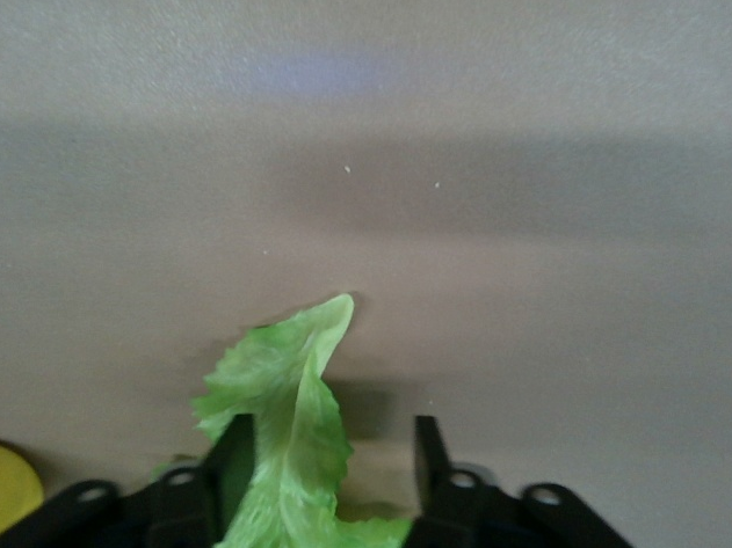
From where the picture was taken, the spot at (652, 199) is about 14.4 cm away.
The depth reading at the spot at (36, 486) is 17.6 cm.
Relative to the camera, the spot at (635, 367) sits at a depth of 16.5 cm.
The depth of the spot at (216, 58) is 12.9 cm.
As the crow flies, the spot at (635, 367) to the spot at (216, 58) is 17.7 cm.
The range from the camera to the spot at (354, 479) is 18.0 cm.
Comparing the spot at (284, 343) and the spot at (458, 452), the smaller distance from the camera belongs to the spot at (284, 343).
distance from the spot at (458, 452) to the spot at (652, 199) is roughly 11.5 cm
